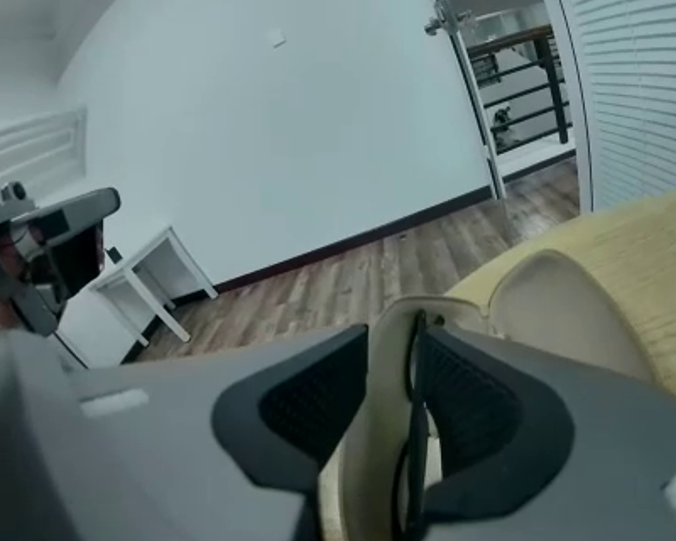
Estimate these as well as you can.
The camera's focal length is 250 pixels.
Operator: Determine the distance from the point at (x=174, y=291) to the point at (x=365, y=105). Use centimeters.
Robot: Around 242.7 cm, point to point.
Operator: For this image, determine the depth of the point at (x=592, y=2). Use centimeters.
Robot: Maybe 14.4 cm.
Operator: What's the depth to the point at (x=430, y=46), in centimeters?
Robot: It's roughly 93.9 cm from the lens.
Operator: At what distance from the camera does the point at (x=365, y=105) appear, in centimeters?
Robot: 122.1 cm or so.
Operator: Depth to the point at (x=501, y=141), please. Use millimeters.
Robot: About 1451 mm from the camera.
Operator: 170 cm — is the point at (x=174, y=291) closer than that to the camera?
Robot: No
